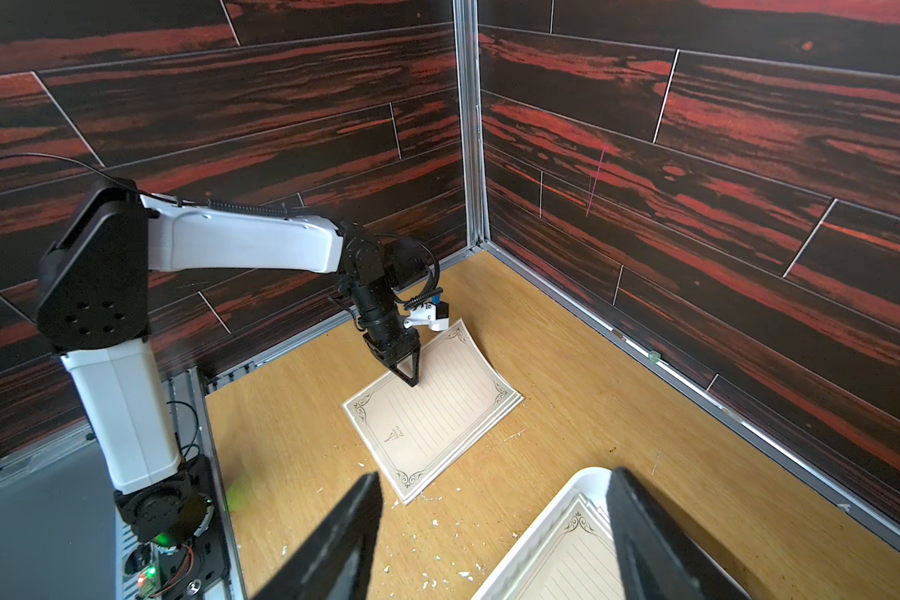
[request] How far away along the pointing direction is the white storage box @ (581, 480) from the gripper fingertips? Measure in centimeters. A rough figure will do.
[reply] 25
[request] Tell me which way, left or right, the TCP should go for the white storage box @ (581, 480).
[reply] right
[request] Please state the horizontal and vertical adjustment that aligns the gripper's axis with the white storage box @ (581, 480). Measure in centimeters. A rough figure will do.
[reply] right: 13 and down: 33
